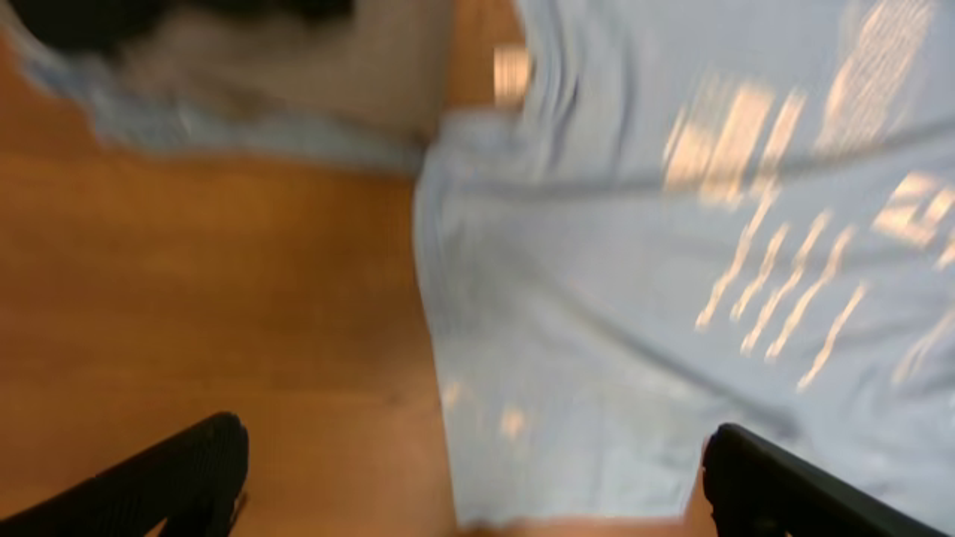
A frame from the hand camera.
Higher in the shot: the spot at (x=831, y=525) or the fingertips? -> The fingertips.
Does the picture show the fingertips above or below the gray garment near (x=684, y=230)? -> Below.
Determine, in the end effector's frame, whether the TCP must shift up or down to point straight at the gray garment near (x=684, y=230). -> Down.
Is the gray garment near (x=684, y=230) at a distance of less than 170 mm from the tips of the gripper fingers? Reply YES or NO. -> NO.
